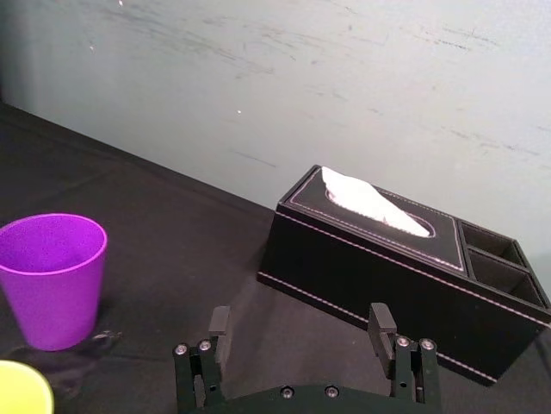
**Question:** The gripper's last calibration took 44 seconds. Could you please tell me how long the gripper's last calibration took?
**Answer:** The gripper's last calibration took 44 seconds.

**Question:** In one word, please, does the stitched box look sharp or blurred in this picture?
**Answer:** Sharp.

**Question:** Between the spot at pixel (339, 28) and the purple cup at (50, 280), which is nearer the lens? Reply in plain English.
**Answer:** Between the purple cup at (50, 280) and the spot at pixel (339, 28), the lens is nearest to the purple cup at (50, 280).

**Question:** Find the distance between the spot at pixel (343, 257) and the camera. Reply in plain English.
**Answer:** The spot at pixel (343, 257) is at a depth of 12in.

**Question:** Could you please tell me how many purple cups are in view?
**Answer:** One purple cup.

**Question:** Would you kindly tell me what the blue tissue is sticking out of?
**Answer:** The tissue is white, not blue; it's sticking out of a black box.

